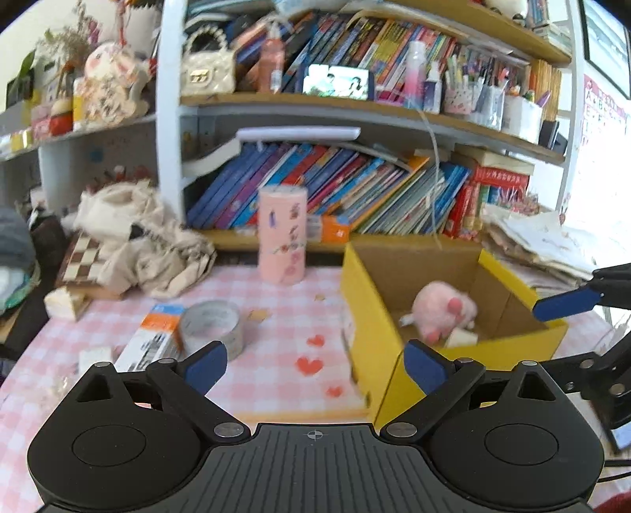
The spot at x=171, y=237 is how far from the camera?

0.486 m

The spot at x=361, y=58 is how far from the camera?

0.489 m

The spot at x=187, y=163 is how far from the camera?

0.511 m

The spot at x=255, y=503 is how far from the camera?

0.039 m

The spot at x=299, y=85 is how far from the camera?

0.485 m

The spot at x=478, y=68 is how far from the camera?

0.434 m

